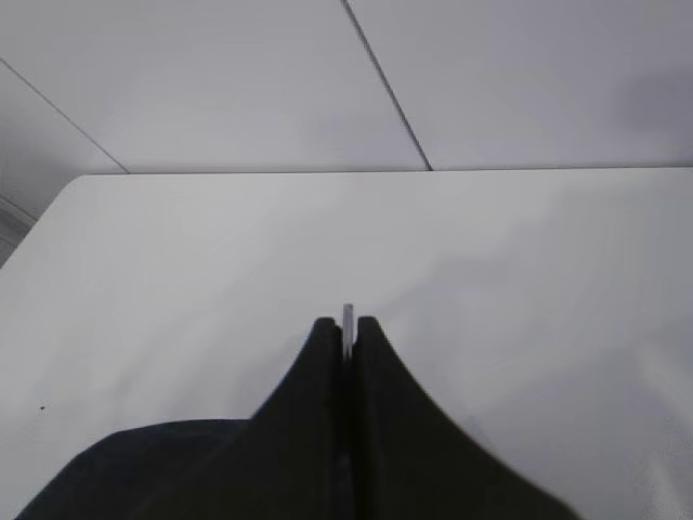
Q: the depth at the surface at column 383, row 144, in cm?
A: 38.9 cm or so.
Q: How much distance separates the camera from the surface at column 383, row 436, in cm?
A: That's 7.4 cm.
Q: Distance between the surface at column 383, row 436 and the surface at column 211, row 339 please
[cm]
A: Roughly 36.4 cm.
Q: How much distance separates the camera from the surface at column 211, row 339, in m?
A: Approximately 0.416 m.
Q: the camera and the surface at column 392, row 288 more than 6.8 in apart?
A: yes
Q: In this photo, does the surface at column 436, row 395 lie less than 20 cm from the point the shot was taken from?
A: no
